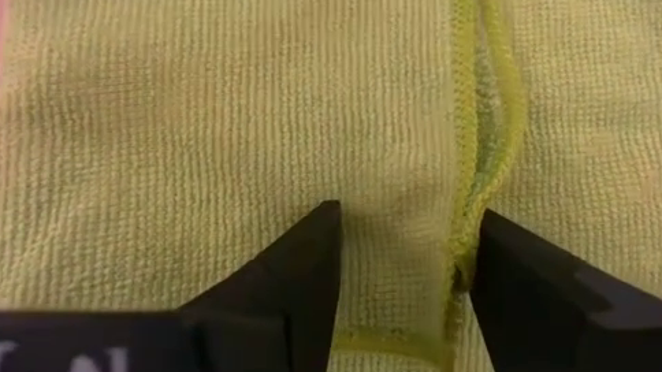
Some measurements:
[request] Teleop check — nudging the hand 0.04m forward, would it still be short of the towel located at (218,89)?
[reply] no
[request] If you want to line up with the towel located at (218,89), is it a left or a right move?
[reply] left
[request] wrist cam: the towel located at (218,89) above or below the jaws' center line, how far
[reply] up by 0.031m
